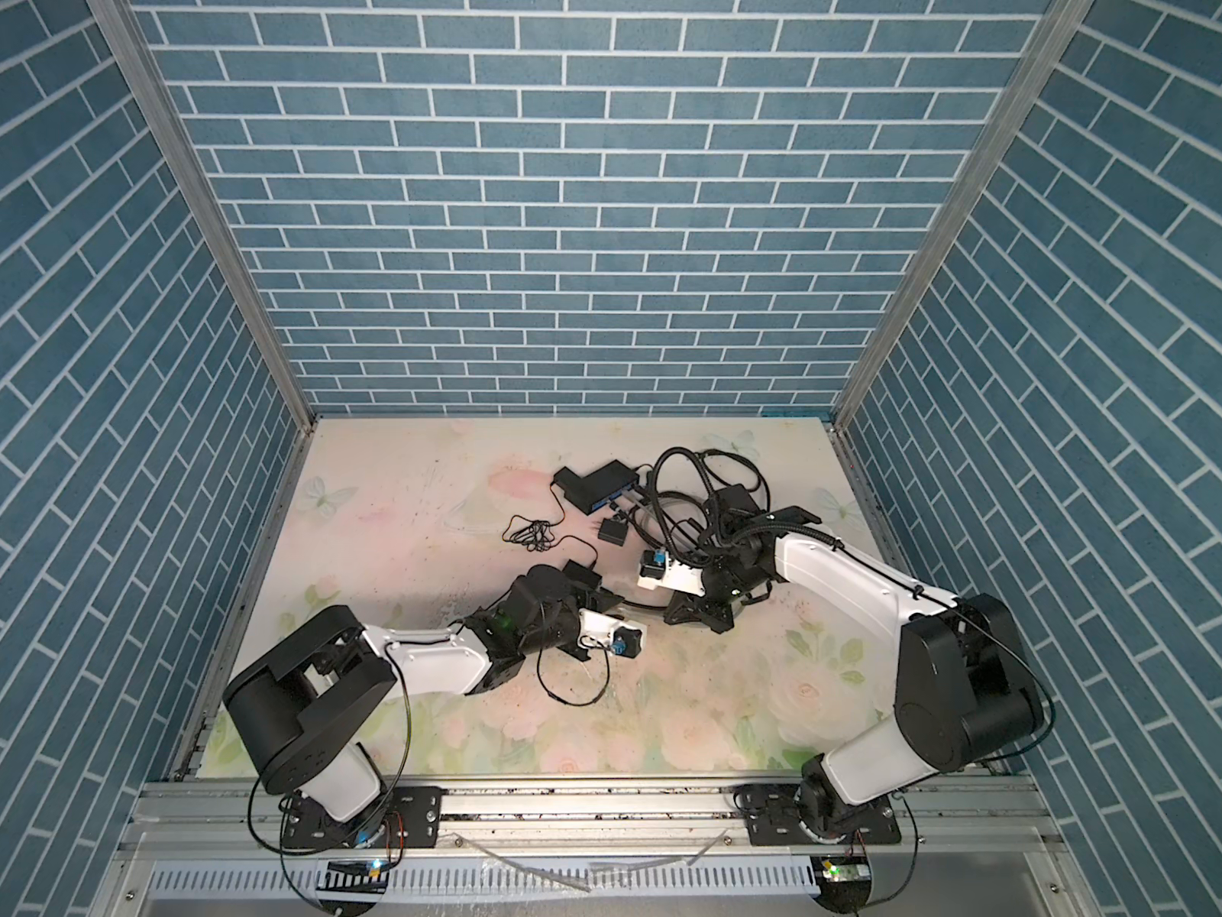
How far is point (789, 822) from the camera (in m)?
0.74
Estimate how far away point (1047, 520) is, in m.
0.76
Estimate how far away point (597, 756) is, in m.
0.81
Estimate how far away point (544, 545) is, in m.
1.03
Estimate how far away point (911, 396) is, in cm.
105.0
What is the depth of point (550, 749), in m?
0.81
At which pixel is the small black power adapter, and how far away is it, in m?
(612, 530), 1.037 m
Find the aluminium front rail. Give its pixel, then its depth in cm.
(619, 821), 76.5 cm
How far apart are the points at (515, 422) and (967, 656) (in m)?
0.91
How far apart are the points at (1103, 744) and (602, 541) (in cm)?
70.5
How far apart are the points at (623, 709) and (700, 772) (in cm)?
13.3
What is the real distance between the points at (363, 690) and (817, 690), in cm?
72.0
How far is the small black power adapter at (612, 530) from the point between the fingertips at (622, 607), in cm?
21.3
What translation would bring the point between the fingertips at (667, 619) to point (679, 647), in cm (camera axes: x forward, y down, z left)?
5.8, 6.1, -3.2
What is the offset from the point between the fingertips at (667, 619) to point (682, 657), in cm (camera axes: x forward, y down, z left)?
4.8, 7.4, -3.4
